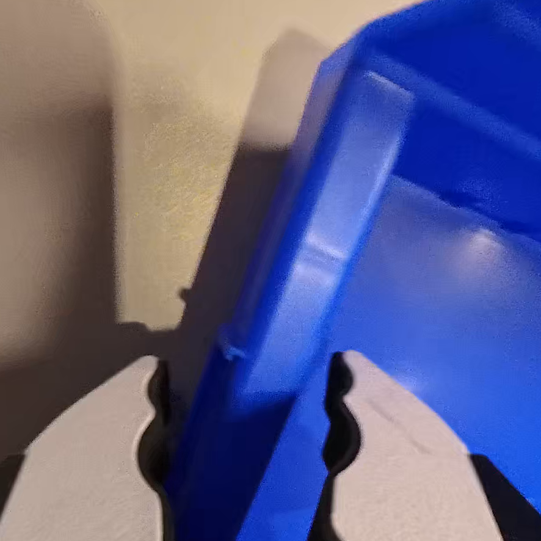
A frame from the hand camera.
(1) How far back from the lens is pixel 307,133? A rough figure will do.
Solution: Around 12cm.
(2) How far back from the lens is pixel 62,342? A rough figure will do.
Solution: Around 14cm.
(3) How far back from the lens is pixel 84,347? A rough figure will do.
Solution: Around 14cm.
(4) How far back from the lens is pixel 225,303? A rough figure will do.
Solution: Around 15cm.
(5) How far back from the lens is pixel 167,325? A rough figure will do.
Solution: Around 15cm.
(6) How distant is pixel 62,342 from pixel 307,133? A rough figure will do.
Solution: Around 9cm.
